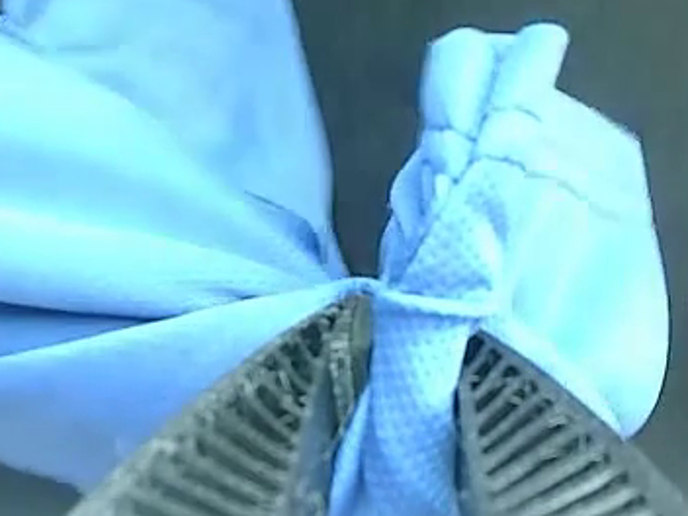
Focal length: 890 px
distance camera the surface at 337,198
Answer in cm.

27.9cm

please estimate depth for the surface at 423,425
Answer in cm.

12.3cm

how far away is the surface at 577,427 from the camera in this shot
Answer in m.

0.102m

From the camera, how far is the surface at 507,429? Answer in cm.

10.5cm

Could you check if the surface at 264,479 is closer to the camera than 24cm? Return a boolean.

true

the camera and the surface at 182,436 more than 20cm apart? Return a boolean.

false

